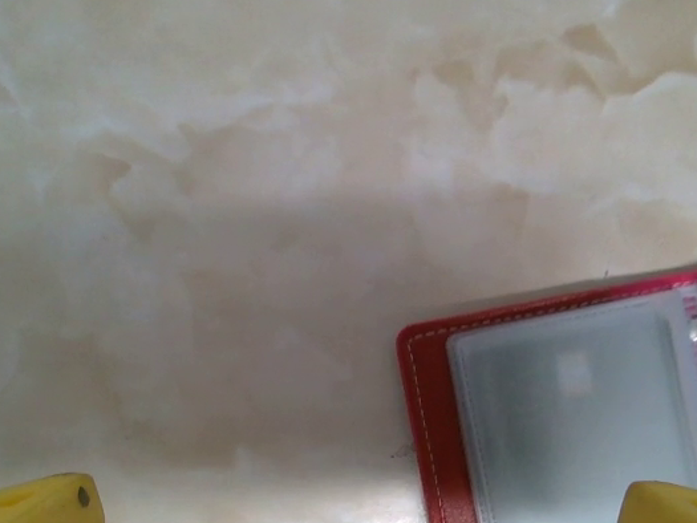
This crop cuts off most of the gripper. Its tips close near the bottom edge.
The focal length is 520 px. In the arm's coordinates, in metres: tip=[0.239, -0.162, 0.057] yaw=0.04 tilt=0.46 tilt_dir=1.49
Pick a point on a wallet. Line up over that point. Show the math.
Wallet: pixel (548, 402)
Spot straight below the gripper: (350, 441)
Offset right in the image ≈ 0.054 m
Offset up in the image ≈ 0.010 m
Image right, in the arm's axes = (cos(yaw), sin(yaw)) = (cos(0.04), sin(0.04)) = (0.999, 0.040)
Image up, in the arm's axes = (-sin(yaw), cos(yaw)) = (-0.040, 0.999)
Move = offset right · image right + offset up · image up = 0.054 · (0.999, 0.040) + 0.010 · (-0.040, 0.999) = (0.054, 0.012) m
Goal = tip + move = (0.239, -0.162) + (0.054, 0.012) = (0.293, -0.150) m
Distance to move = √(0.054² + 0.012²) = 0.055 m
Lined up already (within 0.02 m)? 0.055 ≥ 0.02, so no
